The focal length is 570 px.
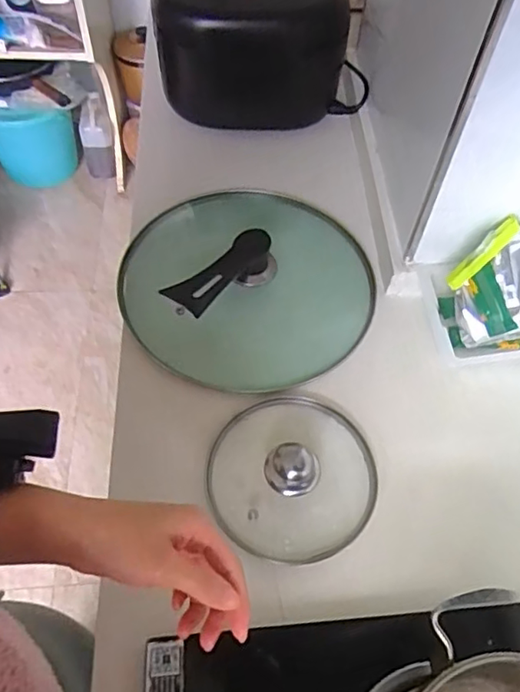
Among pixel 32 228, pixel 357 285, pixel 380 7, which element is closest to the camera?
pixel 357 285

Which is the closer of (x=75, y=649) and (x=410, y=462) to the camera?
(x=410, y=462)

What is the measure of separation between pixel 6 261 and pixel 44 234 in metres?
0.149

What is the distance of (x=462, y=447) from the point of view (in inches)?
24.10

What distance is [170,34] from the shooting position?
29.26 inches

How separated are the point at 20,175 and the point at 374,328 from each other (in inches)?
56.70

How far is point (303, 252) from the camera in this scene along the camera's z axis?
0.812 m

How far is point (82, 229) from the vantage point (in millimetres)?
1735

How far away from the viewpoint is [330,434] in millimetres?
622

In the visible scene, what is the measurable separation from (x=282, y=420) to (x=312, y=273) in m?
0.266

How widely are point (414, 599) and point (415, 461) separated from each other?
13.7cm

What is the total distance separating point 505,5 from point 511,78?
0.078 meters

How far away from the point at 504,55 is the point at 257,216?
0.393m

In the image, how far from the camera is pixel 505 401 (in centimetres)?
62.9

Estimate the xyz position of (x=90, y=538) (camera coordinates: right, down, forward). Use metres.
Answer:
(-0.098, 0.112, 0.341)

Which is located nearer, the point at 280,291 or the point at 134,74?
the point at 280,291

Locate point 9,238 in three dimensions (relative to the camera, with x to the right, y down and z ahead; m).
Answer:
(-0.696, -0.300, 1.625)

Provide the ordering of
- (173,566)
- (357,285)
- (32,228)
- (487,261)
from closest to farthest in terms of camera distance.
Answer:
1. (173,566)
2. (487,261)
3. (357,285)
4. (32,228)

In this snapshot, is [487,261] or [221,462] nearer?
[221,462]

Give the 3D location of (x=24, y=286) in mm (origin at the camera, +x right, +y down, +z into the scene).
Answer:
(-643, -164, 1595)

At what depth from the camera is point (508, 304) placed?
25.73 inches

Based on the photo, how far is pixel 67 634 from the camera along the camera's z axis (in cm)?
69.0

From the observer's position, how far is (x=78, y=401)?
1.389m
